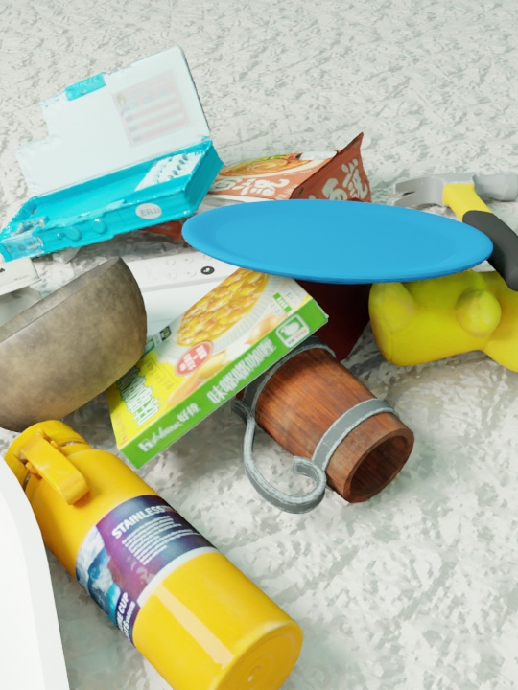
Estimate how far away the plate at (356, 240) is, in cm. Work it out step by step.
Edge pixels: (182, 232), (493, 250)
Real size parallel to the image plane ~ 23.1 cm
Size in the image = sqrt((493 - 182)**2 + (250 - 232)**2) = 312 px
Focal length ~ 880 px
Distance from the camera = focal length * real size / size in the image = 880 * 23.1 / 312 = 65.2 cm
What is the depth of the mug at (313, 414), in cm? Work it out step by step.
Edge pixels: (269, 367), (377, 493)
Real size parallel to the image plane ~ 11.8 cm
Size in the image = sqrt((377 - 269)**2 + (493 - 367)**2) = 166 px
Distance from the camera = focal length * real size / size in the image = 880 * 11.8 / 166 = 62.6 cm
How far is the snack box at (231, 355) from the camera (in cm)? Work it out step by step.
Edge pixels: (112, 429), (297, 282)
Real size parallel to the image plane ~ 17.5 cm
Size in the image = sqrt((297 - 112)**2 + (429 - 282)**2) = 236 px
Distance from the camera = focal length * real size / size in the image = 880 * 17.5 / 236 = 65.3 cm
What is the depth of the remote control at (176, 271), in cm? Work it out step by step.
Edge pixels: (136, 281), (237, 267)
Real size parallel to the image plane ~ 9.6 cm
Size in the image = sqrt((237 - 136)**2 + (281 - 267)**2) = 102 px
Distance from the camera = focal length * real size / size in the image = 880 * 9.6 / 102 = 82.8 cm
